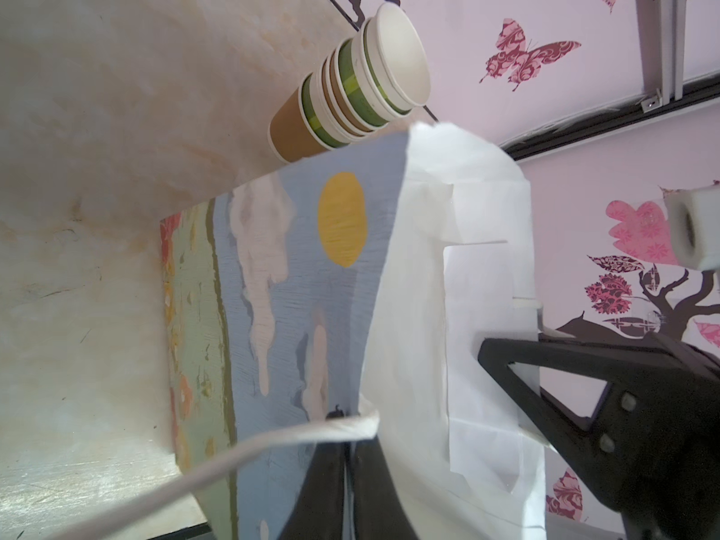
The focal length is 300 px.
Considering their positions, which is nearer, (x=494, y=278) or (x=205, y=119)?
(x=494, y=278)

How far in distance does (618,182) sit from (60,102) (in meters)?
1.003

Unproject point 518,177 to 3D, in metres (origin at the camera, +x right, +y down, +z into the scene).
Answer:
(0.091, -0.050, 0.178)

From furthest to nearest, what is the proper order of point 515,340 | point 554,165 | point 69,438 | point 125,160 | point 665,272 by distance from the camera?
point 554,165, point 665,272, point 125,160, point 69,438, point 515,340

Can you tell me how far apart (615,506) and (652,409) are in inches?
1.76

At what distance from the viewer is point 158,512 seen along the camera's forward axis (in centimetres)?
26.3

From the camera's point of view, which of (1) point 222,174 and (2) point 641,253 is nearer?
(1) point 222,174

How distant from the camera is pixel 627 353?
0.483 ft

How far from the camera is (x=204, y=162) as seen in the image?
323mm

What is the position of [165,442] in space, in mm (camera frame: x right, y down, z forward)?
(-181, 150, 278)

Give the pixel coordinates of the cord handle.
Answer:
(236, 449)

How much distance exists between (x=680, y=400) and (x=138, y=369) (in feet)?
1.173

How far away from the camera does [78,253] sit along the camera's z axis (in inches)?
9.47

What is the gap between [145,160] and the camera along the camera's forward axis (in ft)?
0.921

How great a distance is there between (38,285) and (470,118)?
0.905m

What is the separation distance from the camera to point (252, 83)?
1.236 ft

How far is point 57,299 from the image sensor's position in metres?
0.230

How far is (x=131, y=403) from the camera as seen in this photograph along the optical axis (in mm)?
261
